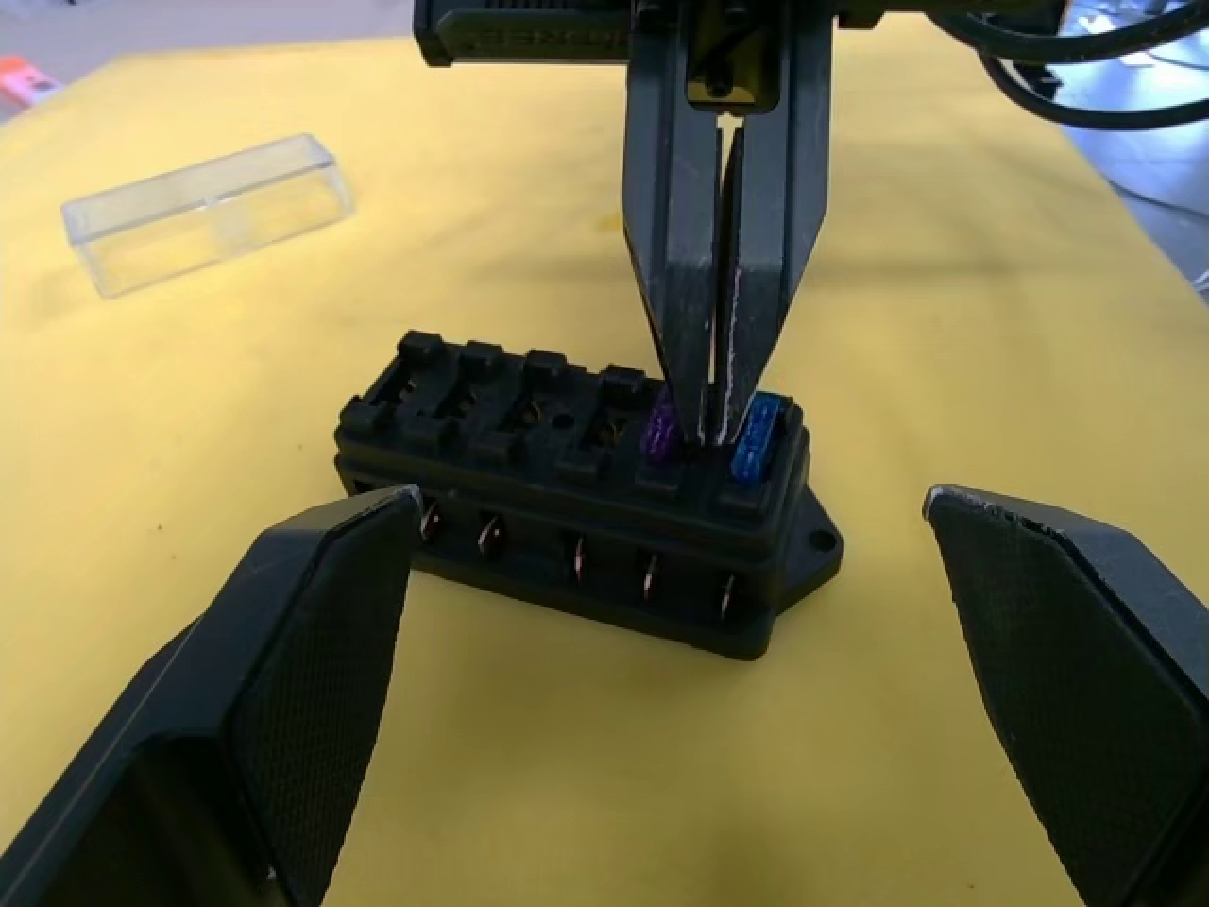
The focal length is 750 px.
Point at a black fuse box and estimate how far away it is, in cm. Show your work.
Position in the image: (548, 511)
Endpoints: (336, 442), (842, 545)
Span in the image = √((842 - 336)² + (545 - 442)²) = 516 px
Actual span ≈ 10.3 cm
Depth = focal length · actual span / span in the image = 750 · 10.3 / 516 = 15.0 cm
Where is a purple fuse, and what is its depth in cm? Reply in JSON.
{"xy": [662, 439], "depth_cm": 13.6}
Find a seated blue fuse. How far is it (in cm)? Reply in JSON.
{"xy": [752, 448], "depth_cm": 13.2}
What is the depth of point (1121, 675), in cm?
6.5
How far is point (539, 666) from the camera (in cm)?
14.2
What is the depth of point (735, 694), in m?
0.134
